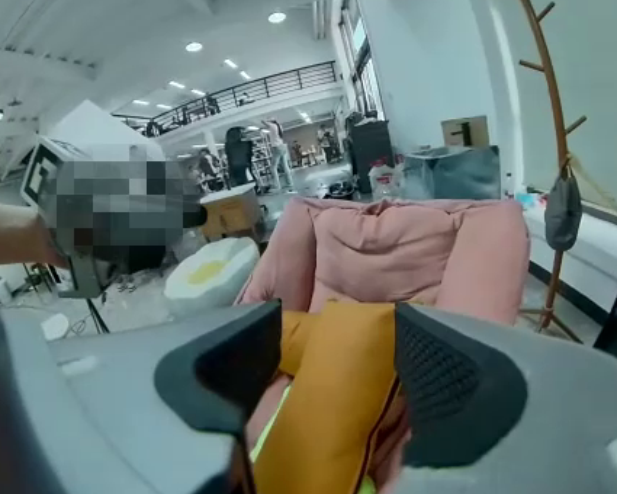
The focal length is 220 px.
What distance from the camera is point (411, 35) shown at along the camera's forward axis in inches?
50.82

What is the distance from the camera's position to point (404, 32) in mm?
1369

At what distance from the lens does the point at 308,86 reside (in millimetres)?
4294

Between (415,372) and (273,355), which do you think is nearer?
(415,372)

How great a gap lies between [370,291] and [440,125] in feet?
5.976

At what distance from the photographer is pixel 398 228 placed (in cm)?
41.9

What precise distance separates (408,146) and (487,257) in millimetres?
2608

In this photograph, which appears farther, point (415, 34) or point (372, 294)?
point (415, 34)

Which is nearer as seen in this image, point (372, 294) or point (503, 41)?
point (372, 294)

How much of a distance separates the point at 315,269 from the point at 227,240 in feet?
6.094

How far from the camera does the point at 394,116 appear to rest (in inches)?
97.74

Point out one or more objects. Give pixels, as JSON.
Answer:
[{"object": "orange pillow", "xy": [321, 429]}]

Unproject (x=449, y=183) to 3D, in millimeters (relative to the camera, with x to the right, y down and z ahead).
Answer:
(826, -344, 1087)

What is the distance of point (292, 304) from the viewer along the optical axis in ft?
2.093

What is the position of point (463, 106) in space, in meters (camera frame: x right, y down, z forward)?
(1.116, -0.966, 1.119)

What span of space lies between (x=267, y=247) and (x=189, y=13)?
277.2 centimetres

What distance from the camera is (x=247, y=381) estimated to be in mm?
81

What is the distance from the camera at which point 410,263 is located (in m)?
0.414
